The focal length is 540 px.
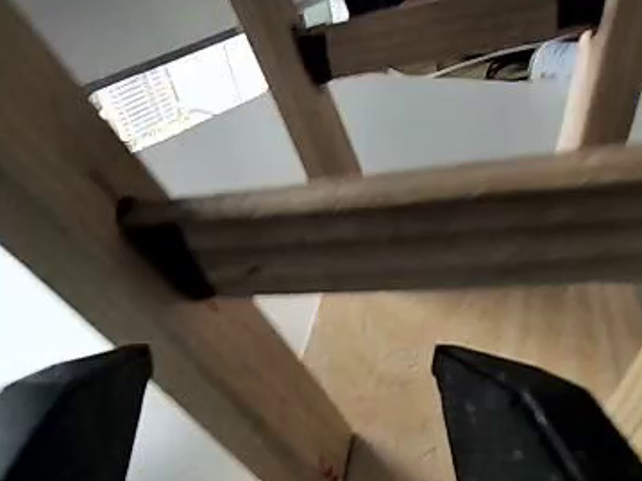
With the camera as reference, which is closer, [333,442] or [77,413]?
[77,413]

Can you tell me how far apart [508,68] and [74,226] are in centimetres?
59.7

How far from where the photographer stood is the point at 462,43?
210 millimetres

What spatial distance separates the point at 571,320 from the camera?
0.210m

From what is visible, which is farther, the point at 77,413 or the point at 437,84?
the point at 437,84

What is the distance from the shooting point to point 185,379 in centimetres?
12.1

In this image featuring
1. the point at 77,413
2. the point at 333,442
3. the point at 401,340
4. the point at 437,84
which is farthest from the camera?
the point at 437,84

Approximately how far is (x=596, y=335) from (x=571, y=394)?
0.151 metres

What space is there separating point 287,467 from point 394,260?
0.091m

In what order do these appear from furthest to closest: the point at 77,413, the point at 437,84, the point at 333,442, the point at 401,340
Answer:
the point at 437,84 > the point at 401,340 > the point at 333,442 > the point at 77,413

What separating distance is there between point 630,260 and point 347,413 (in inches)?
5.53

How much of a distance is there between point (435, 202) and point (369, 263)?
1.6 centimetres

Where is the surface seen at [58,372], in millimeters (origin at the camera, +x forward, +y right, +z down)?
(73, -37, 19)

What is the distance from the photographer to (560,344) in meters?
0.201

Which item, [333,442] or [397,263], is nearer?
[397,263]

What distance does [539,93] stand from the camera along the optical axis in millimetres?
515

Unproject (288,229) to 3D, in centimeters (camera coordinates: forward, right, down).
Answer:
(9.0, -0.5, -0.2)

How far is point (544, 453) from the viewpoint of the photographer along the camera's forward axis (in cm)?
6.1

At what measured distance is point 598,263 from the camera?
0.080 metres

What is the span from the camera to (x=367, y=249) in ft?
0.288

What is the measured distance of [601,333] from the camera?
7.94 inches

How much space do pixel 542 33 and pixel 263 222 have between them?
15.9 cm

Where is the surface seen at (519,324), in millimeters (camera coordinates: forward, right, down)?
(215, 78, 33)
